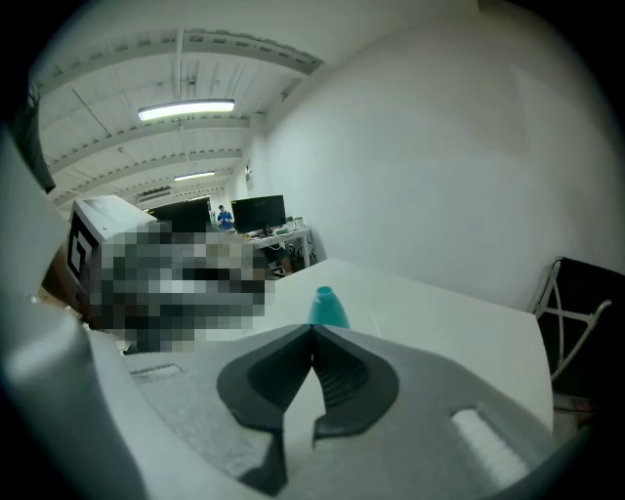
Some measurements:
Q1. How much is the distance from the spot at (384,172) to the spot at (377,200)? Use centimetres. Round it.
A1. 23

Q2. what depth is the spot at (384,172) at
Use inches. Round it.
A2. 40

